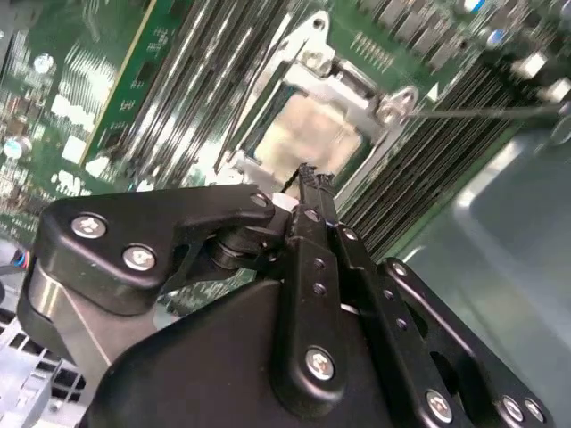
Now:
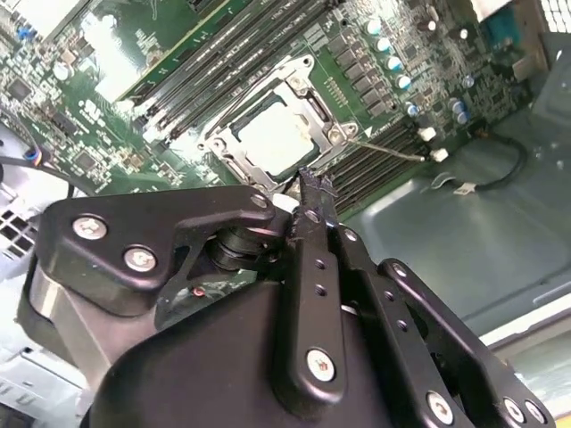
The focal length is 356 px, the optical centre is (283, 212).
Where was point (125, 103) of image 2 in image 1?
[97, 163]
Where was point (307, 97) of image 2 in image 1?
[333, 74]
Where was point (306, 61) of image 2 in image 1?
[316, 22]
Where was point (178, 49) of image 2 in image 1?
[132, 66]
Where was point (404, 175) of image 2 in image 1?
[501, 137]
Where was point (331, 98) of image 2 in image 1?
[366, 64]
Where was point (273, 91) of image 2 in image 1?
[283, 81]
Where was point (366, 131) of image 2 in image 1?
[429, 94]
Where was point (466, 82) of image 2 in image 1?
out of view
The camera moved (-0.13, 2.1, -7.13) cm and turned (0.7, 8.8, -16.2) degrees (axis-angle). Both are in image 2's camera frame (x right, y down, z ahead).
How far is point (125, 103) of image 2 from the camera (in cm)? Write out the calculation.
Match in image 1: (97, 163)
Lens distortion: small
Without the rotation = (97, 163) rotated by (-0.7, -8.8, 16.2) degrees = (46, 100)
Parallax in x = 46 − 125 = -79 px
Pixels from centre = 46 − 283 = -237 px
Depth = (focal length × move right − pixels from centre × move ahead) / parallax = (356 × (-0.13) − (-237) × (-7.13)) / (-79) = (-46.28 − 1689.81) / (-79) = -1736.09 / (-79) = 22.0 cm
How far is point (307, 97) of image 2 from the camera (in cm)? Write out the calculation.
Match in image 1: (333, 74)
Lens distortion: small
Without the rotation = (333, 74) rotated by (-0.7, -8.8, 16.2) degrees = (314, 93)
Parallax in x = 314 − 307 = 7 px, too small to triangulate
Estimated depth ≈ 23.9 cm
